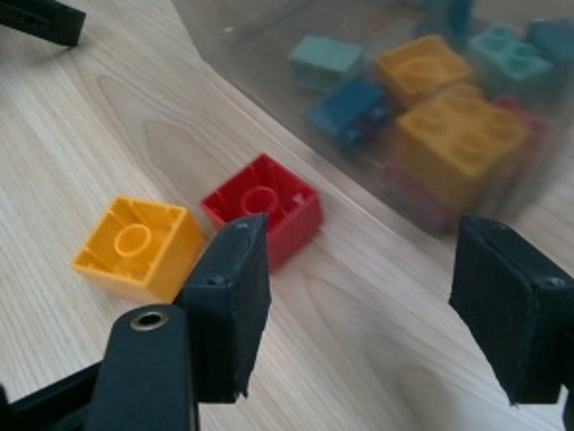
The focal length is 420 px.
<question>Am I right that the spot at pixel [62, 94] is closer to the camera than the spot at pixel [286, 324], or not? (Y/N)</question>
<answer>N</answer>
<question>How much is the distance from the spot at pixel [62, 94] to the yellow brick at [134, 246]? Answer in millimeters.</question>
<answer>146 millimeters</answer>
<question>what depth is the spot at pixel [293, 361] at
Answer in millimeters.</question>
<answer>137 millimeters</answer>
